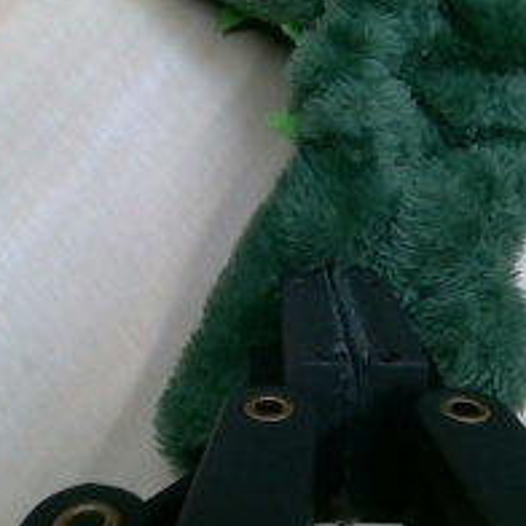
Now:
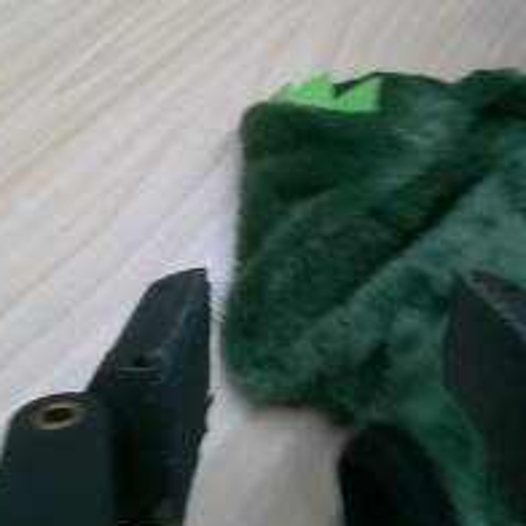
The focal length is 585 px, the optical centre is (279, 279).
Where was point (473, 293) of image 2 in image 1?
on the gripper
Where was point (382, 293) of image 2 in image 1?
moved
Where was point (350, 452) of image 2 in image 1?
moved
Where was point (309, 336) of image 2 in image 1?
moved
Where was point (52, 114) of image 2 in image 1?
out of view
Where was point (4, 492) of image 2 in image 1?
on the gripper
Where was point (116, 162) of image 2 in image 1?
out of view
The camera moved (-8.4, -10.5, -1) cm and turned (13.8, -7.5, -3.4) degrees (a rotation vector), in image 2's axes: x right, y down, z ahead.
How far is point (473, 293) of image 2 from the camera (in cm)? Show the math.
In image 1: it moves with the camera, so can't triangulate
Estimated depth: about 9.3 cm
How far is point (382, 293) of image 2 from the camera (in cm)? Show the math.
In image 1: it moved, so can't triangulate
Estimated depth: about 15.6 cm
